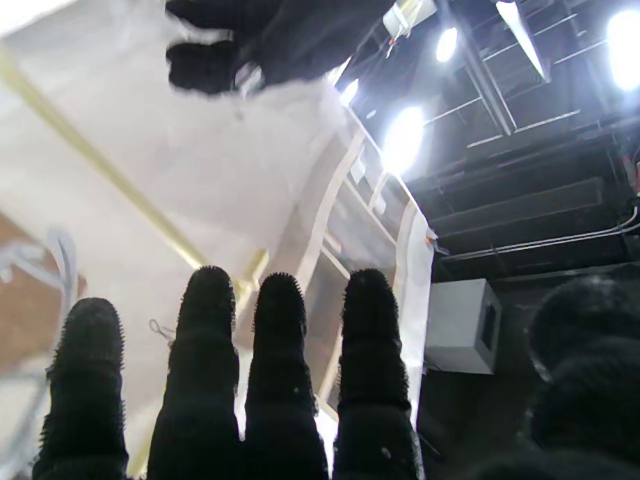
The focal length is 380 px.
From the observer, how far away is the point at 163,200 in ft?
1.97

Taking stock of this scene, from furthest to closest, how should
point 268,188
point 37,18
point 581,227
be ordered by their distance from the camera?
1. point 581,227
2. point 268,188
3. point 37,18

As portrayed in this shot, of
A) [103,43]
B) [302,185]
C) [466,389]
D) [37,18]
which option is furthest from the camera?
[466,389]

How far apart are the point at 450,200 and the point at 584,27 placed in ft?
6.04

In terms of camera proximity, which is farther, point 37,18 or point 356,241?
point 356,241

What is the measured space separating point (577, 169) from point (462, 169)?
3.843 ft

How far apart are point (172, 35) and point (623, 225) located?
305.3 centimetres

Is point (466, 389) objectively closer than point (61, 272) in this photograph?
No

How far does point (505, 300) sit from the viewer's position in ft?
9.80

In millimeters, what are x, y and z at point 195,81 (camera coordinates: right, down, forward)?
(-82, -104, 245)

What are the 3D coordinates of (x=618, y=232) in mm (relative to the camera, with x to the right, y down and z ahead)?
(1994, -47, 2775)

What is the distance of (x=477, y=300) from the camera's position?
266.8 cm

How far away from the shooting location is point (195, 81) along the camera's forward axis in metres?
0.24

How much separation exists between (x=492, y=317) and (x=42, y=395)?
2.81 m

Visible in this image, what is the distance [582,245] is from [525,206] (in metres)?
0.46

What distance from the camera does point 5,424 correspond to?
367 mm

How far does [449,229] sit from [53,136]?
326.2 centimetres

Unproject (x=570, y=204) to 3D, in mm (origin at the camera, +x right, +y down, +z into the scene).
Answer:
(1735, -248, 2856)

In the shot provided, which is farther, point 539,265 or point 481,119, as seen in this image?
point 481,119

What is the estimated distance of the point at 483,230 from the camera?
3.19 metres

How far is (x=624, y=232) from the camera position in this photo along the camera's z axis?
2767mm

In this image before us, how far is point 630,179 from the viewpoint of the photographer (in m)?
2.71

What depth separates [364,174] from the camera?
1.16m
